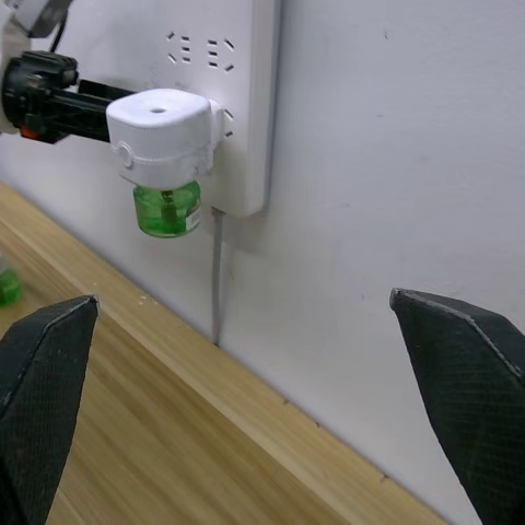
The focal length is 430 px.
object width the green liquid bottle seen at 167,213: 39 mm
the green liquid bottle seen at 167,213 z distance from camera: 256 mm
